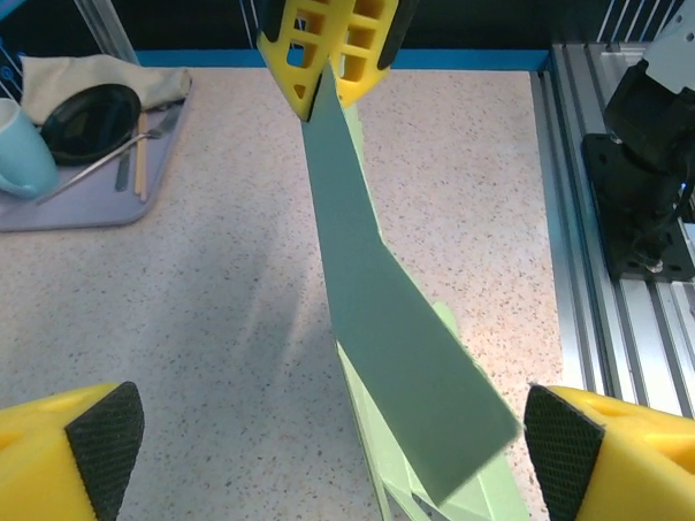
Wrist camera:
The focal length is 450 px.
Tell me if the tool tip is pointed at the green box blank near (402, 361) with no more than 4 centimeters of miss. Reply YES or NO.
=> YES.
